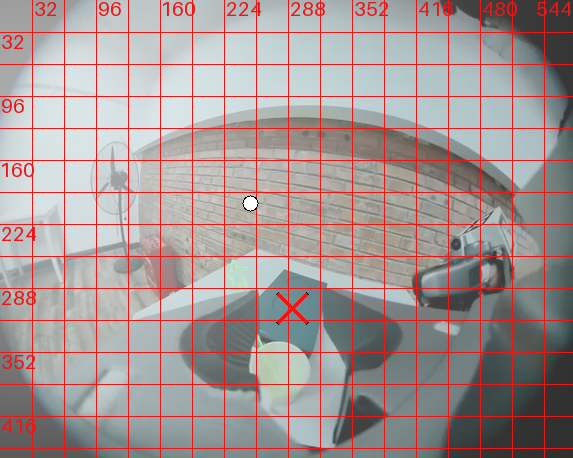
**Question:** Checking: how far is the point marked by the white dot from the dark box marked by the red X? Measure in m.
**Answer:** about 0.569 meters

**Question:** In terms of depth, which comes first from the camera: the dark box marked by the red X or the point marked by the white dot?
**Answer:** the dark box marked by the red X

